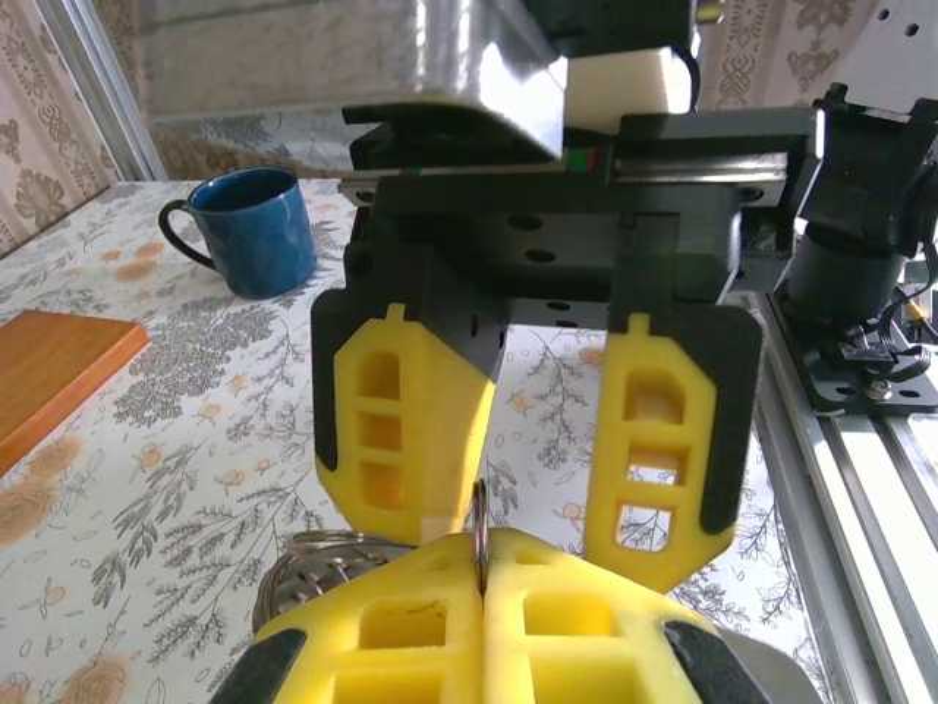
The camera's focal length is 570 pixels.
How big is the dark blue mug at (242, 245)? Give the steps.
Physical size ~ 11.2 cm
Edge pixels: (219, 176), (260, 298)
Size in the image = sqrt((260 - 219)**2 + (298 - 176)**2) = 129 px
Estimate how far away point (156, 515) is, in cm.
32.4
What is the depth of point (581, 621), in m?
0.07
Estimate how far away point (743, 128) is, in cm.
10.0
